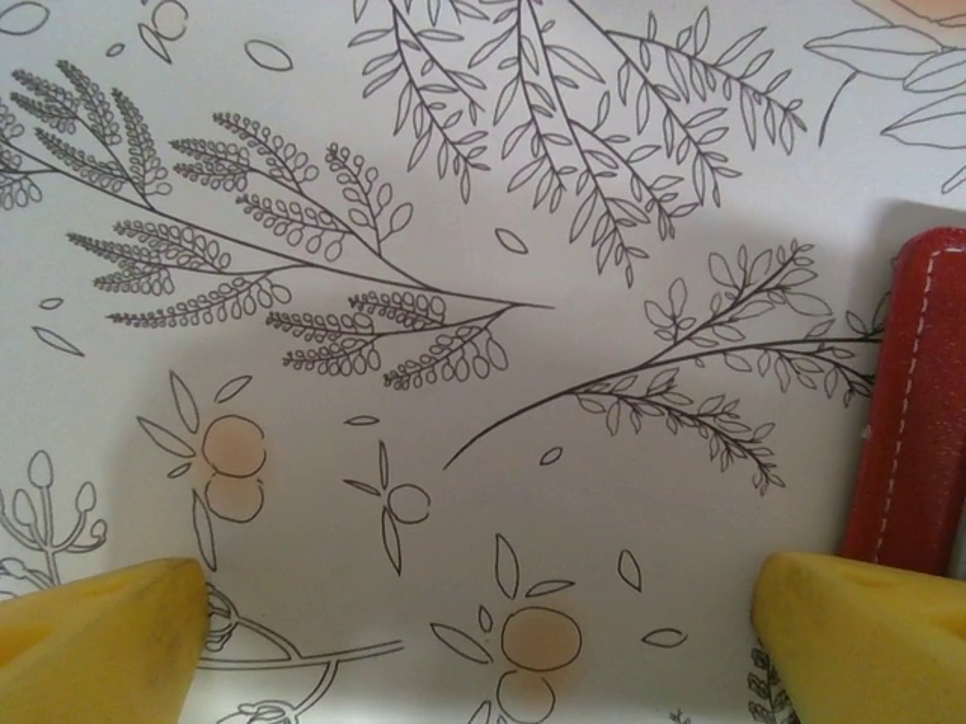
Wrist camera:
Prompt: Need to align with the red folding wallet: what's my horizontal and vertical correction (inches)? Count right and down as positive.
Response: (+2.4, -0.7)

